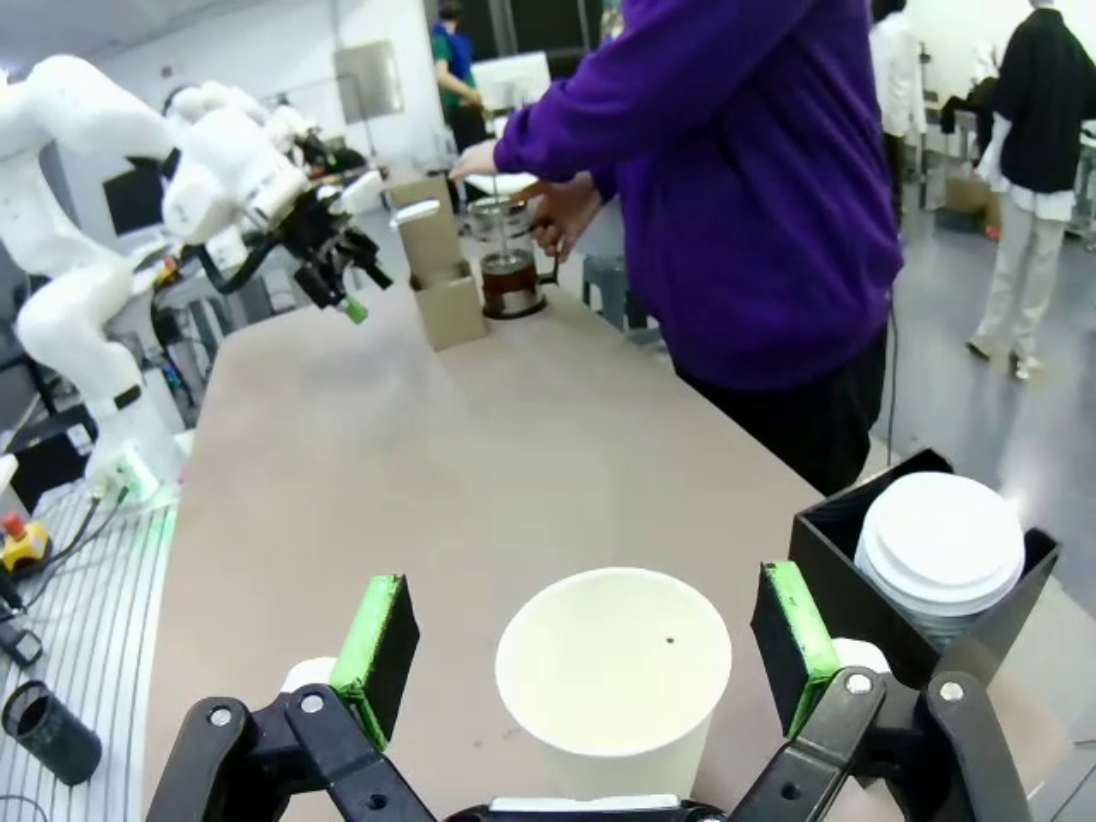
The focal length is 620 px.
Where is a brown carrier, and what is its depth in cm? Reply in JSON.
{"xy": [449, 305], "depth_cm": 84.6}
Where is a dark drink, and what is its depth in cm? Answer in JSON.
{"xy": [509, 291], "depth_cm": 90.7}
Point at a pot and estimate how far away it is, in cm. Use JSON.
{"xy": [502, 232], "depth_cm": 86.0}
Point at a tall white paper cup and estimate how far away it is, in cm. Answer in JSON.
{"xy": [615, 685], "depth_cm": 25.1}
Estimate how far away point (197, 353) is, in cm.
251.8
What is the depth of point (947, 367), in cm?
227.3
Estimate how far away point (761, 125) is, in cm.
54.4
